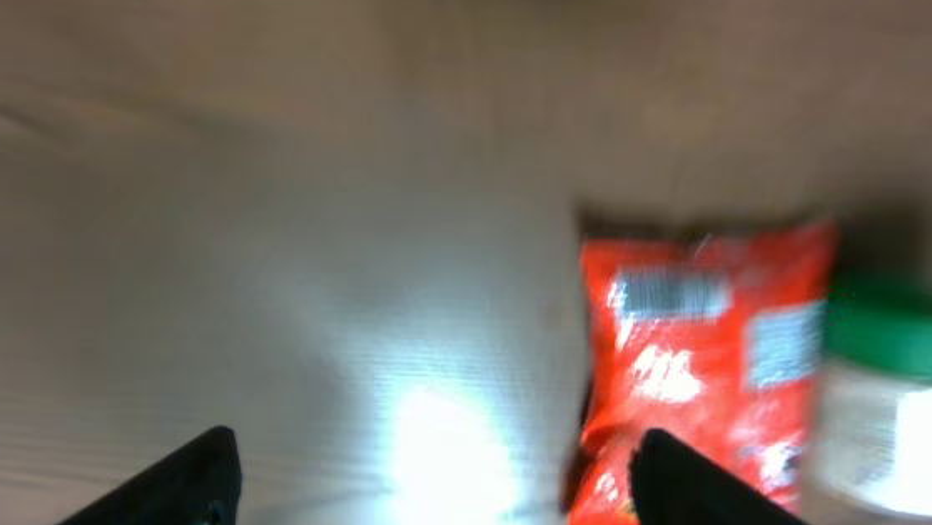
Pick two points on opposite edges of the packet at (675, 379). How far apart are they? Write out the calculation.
Actual size ≈ 8.9 cm
Edges: (590, 374), (810, 389)
Size in the image = √((810 − 590)² + (389 − 374)²) = 221 px
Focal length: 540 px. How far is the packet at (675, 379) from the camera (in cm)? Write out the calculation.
Distance = focal length × actual size ÷ size in the image = 540 × 8.9 ÷ 221 = 21.7 cm
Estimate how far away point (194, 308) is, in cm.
25.6
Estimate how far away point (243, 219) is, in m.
0.245
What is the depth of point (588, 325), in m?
0.258
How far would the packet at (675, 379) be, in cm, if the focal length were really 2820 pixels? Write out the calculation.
Distance = focal length × actual size ÷ size in the image = 2820 × 8.9 ÷ 221 = 113.6 cm
